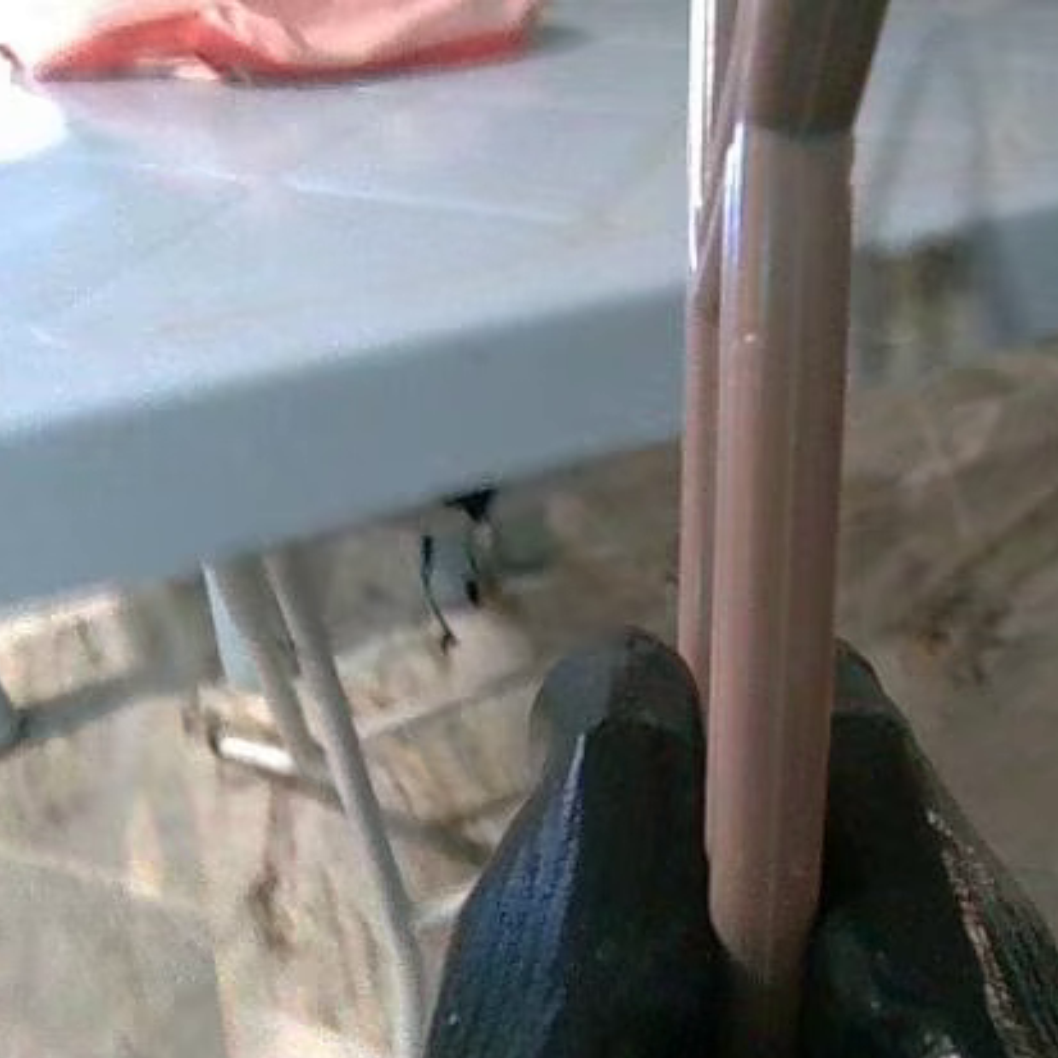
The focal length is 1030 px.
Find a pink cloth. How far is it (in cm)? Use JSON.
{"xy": [298, 39], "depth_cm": 39.9}
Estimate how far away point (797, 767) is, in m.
0.060
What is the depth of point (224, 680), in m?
1.221
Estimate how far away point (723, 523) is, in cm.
6.0
